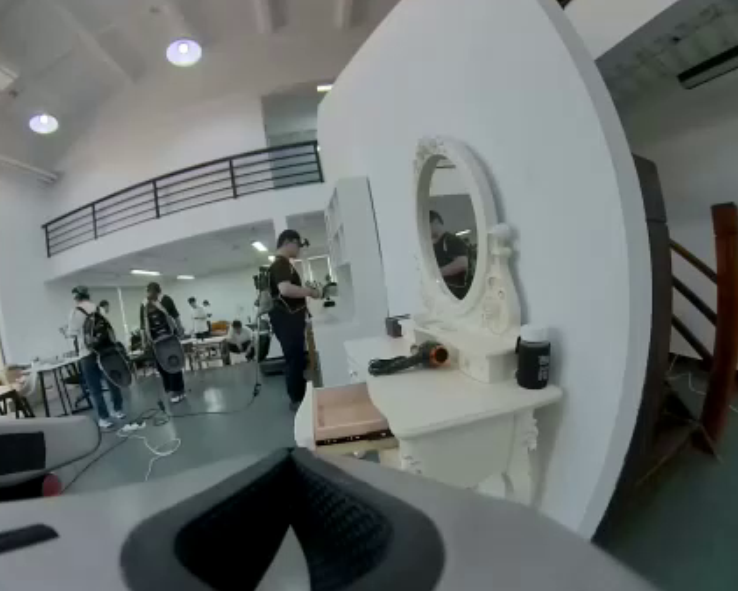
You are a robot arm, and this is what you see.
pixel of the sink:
not visible
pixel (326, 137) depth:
3.248 meters
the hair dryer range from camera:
0.873 meters
